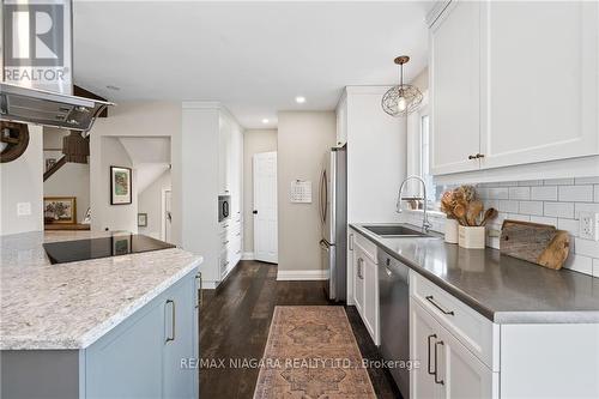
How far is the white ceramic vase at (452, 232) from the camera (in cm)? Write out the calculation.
Opposite edges: (451, 218), (451, 243)
Real span: about 17.3 cm
Span in the image = 243 - 218 = 25 px
Focal length: about 320 px
Distance from the camera = focal length * real span / span in the image = 320 * 17.3 / 25 = 221.4 cm
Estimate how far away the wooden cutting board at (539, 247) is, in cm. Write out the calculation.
Opposite edges: (499, 234), (570, 252)
Real span: about 35.3 cm
Span in the image = sqrt((570 - 499)^2 + (252 - 234)^2) = 73 px
Distance from the camera = focal length * real span / span in the image = 320 * 35.3 / 73 = 154.7 cm
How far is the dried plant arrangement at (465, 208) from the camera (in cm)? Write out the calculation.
Opposite edges: (441, 210), (497, 211)
Real span: about 36.0 cm
Span in the image = sqrt((497 - 441)^2 + (211 - 210)^2) = 56 px
Distance from the camera = focal length * real span / span in the image = 320 * 36.0 / 56 = 205.7 cm
